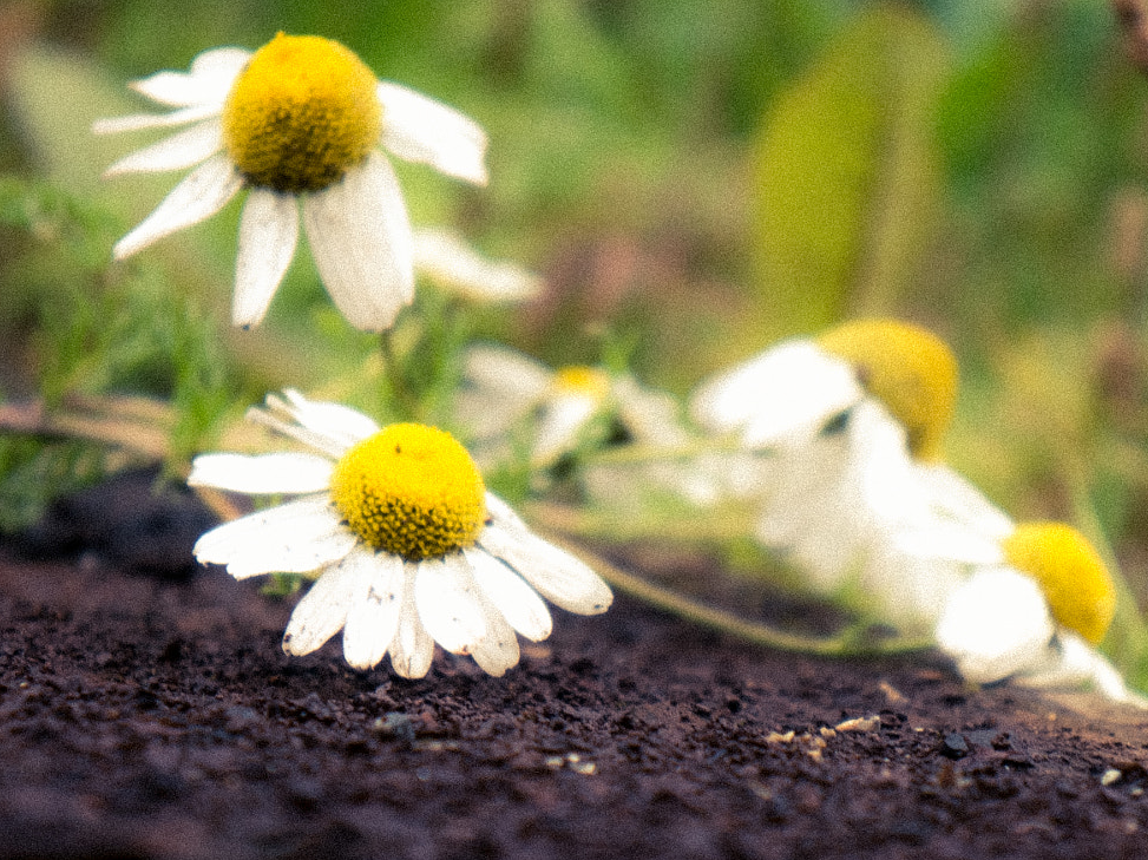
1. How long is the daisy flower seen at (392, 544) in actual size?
3.2 centimeters
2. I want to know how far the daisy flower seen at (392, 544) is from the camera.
13.2 centimeters
